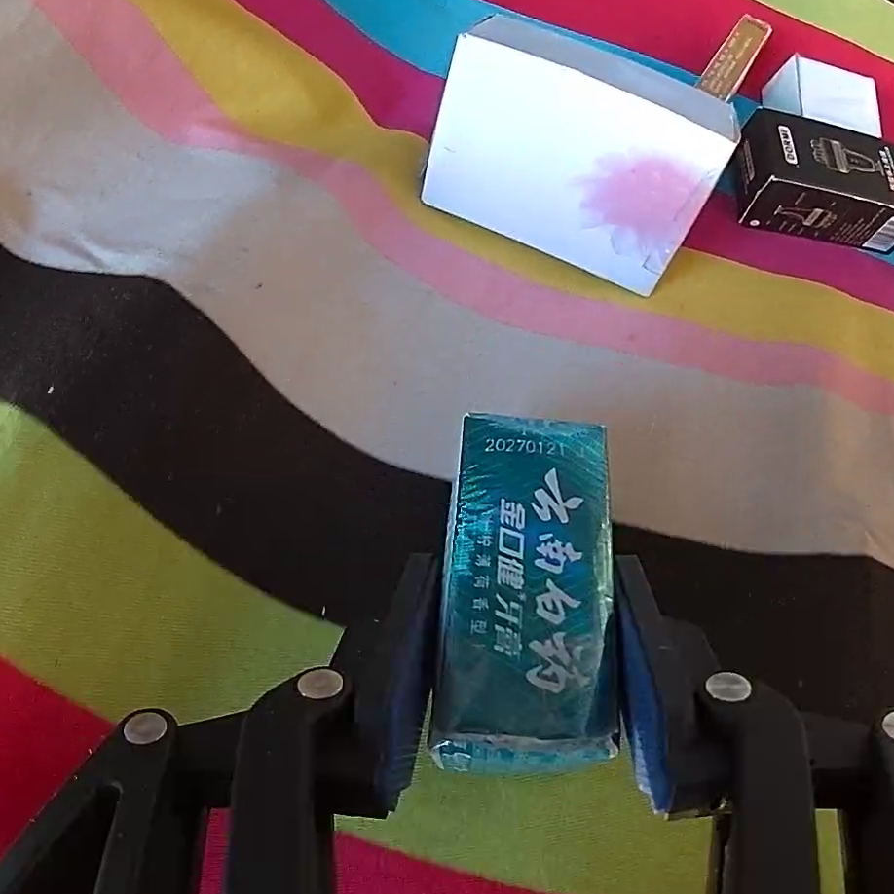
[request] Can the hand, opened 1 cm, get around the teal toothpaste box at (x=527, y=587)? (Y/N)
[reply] N
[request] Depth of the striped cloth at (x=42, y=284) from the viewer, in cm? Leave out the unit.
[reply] 11.6
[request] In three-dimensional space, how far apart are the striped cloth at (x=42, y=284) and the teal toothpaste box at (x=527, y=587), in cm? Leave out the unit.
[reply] 14.0
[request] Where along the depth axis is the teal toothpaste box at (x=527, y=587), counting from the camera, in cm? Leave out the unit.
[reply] 10.1
